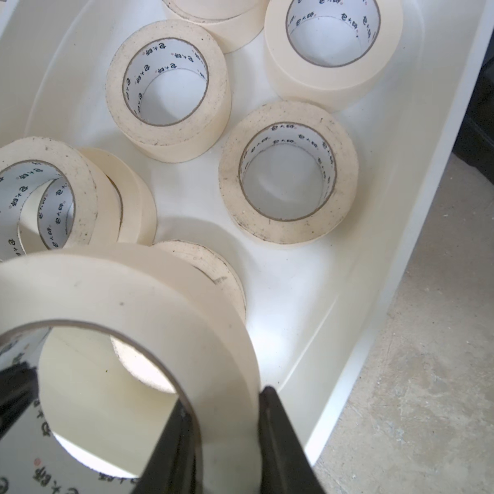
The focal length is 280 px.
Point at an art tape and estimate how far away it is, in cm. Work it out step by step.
Location: (286, 122)
Edges: (281, 243), (295, 101)
Size in pixels = √((295 - 281)² + (243 - 101)²) = 143 px
True size ≈ 11.5 cm
Distance = focal length · true size / size in pixels = 280 · 11.5 / 143 = 22.5 cm
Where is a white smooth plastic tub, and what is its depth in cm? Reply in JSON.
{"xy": [319, 289], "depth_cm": 25.1}
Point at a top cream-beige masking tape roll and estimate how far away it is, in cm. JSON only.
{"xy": [36, 160], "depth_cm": 21.6}
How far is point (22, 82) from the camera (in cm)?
23.4
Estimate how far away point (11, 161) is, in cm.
21.7
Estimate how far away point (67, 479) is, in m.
0.11
